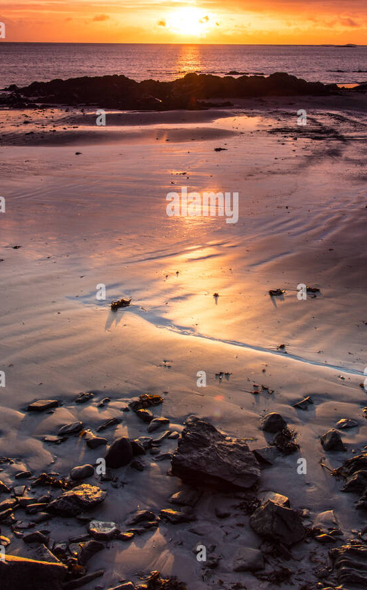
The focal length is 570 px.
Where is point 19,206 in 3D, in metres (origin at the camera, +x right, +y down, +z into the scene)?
(-3.89, -2.10, 13.44)

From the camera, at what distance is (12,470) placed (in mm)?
4810

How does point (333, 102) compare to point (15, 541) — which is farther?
point (333, 102)

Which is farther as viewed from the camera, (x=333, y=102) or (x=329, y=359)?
(x=333, y=102)

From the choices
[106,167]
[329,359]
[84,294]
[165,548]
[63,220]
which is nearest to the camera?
[165,548]

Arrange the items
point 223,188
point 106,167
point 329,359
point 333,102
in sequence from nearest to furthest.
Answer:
point 329,359, point 223,188, point 106,167, point 333,102

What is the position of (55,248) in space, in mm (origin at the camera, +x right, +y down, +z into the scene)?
(-2353, -871, 10503)

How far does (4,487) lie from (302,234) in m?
8.10

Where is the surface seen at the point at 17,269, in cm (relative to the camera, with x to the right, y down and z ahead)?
(-268, -42, 927)

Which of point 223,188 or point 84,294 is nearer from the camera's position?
point 84,294

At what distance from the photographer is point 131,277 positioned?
9052mm

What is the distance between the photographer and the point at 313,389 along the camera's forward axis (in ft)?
19.6

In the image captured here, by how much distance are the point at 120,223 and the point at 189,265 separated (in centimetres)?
300

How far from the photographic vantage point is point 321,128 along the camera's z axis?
987 inches

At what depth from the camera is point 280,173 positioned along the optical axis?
16.4 meters

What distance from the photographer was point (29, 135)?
23.6 metres

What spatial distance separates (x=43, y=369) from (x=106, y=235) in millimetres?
5336

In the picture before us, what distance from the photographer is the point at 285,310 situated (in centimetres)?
799

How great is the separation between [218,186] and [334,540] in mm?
11753

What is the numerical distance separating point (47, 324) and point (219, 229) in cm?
527

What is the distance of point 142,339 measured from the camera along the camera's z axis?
6948 millimetres

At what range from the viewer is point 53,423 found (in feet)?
17.9

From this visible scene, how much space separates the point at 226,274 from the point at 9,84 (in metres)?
56.0
